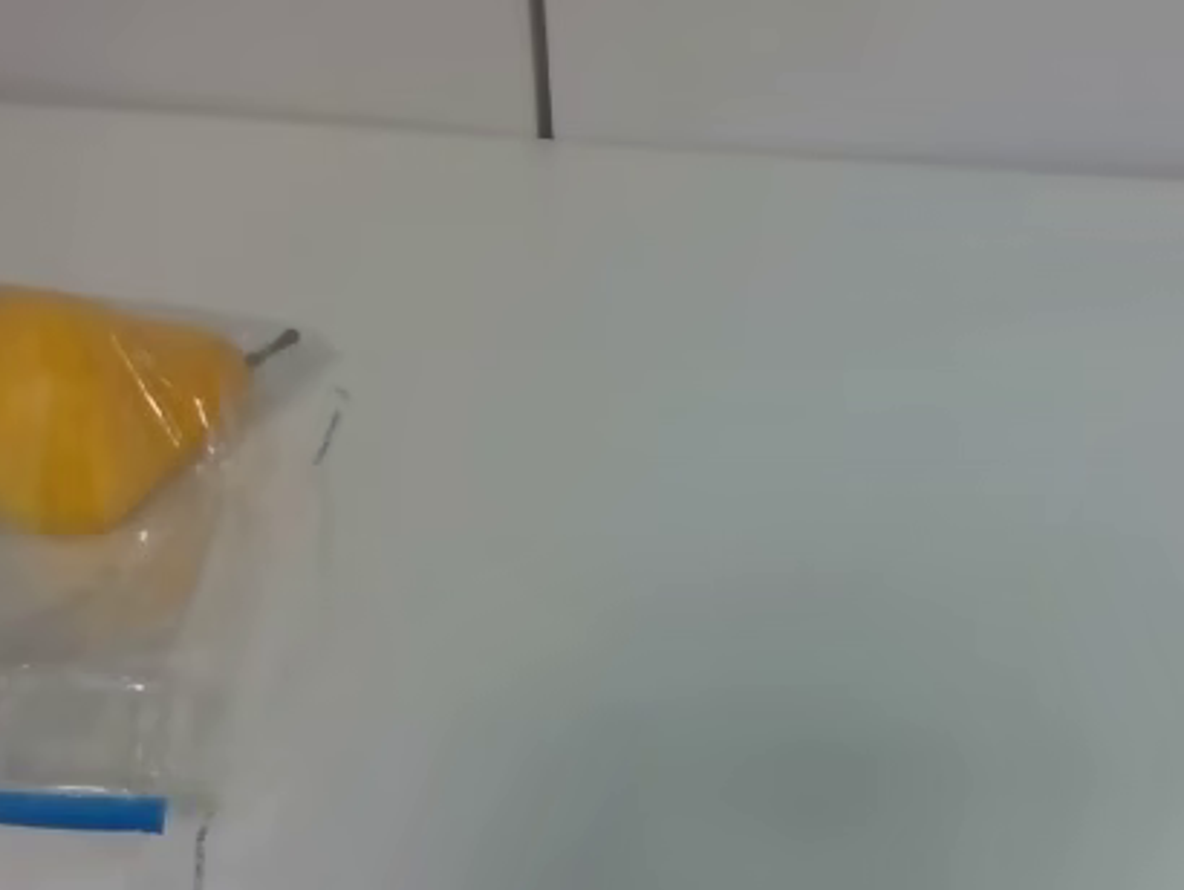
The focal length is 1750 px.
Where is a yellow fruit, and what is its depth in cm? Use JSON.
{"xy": [50, 411], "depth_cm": 51.3}
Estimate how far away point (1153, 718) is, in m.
0.517
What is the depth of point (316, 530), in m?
0.541
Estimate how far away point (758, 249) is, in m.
0.660
